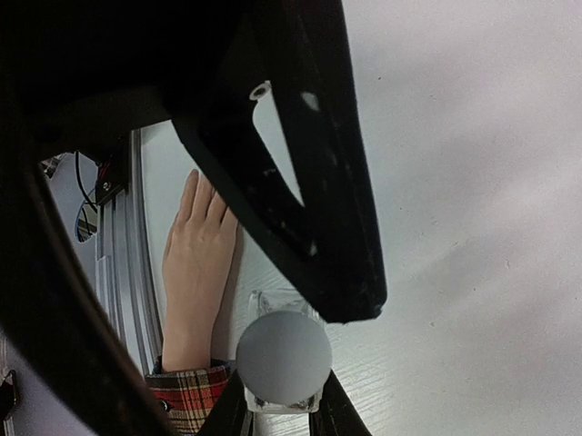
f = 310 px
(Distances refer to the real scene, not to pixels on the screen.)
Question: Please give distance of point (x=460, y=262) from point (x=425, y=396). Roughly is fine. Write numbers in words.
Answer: Four inches

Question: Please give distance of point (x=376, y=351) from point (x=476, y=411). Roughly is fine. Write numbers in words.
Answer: Four inches

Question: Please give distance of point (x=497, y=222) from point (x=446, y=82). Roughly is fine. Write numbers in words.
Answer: Six inches

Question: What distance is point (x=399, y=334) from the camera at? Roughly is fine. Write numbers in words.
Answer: Eight inches

